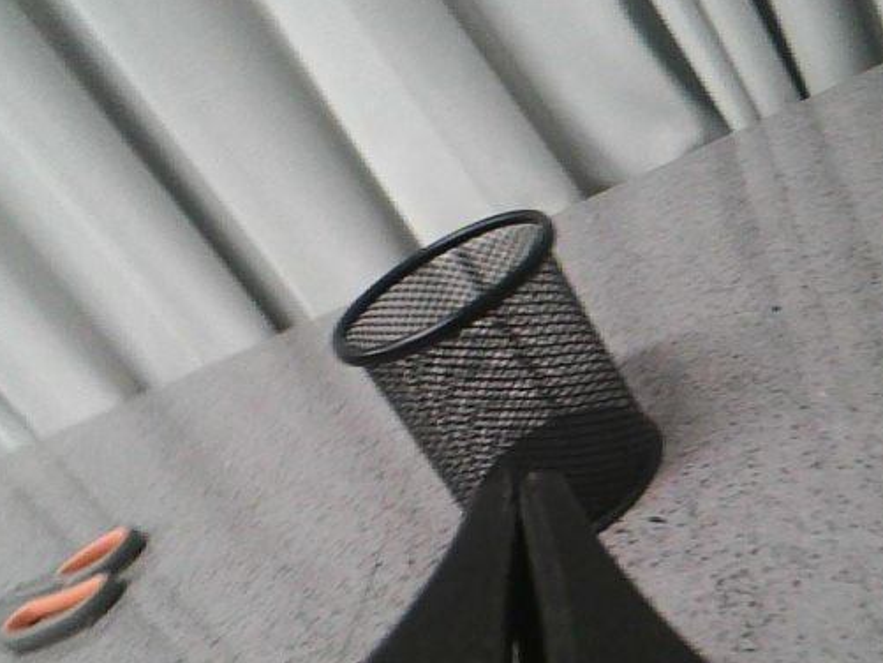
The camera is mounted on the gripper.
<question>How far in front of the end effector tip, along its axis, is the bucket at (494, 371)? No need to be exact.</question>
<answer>15 cm</answer>
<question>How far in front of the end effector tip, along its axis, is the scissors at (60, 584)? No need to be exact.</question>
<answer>29 cm</answer>
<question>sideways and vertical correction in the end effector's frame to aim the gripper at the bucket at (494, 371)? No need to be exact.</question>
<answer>1 cm to the left and 4 cm down</answer>
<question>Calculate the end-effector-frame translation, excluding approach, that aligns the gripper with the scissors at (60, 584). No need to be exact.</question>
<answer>24 cm to the left and 23 cm down</answer>
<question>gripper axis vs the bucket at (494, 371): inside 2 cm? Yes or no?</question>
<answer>No</answer>
